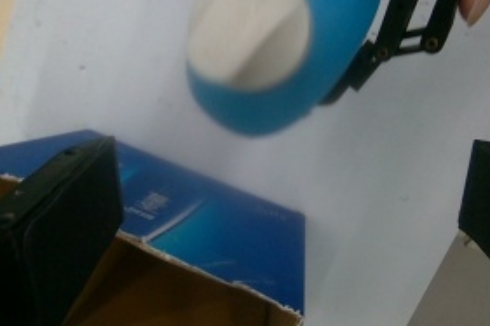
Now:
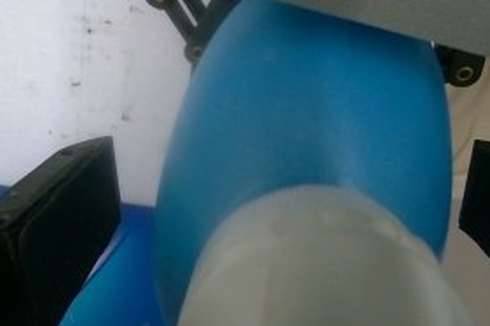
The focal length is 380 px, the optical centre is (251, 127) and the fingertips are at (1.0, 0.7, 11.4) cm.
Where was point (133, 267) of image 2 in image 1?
[213, 221]
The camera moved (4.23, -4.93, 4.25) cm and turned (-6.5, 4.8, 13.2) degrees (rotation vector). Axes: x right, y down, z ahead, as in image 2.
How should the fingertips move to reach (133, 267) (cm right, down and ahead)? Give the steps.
Match in image 1: (213, 221)
Lens distortion: small
With the camera's turn undone = (213, 221) rotated by (6.5, -4.8, -13.2) degrees = (199, 187)
Parallax in y = 187 − 267 = -80 px
Pixels from centre = 187 − 127 = 60 px
Depth = (focal length × move down − pixels from centre × move ahead) ÷ parallax = (380 × (-4.93) − 60 × 4.25) ÷ (-80) = (-1873.4 − 255) ÷ (-80) = -2128.4 ÷ (-80) = 26.6 cm
Right of the camera = (x − centre x) × depth ÷ focal length = (133 − 251) × 26.6 ÷ 380 = -8.3 cm
Down from the camera = (y − centre y) × depth ÷ focal length = (267 − 127) × 26.6 ÷ 380 = 9.8 cm
From the fingertips = (right, down, depth) − fingertips = (-8.3, 9.8, 26.6) − (1.0, 0.7, 11.4) = (-9.3, 9.1, 15.2) cm
Between the fingers? no
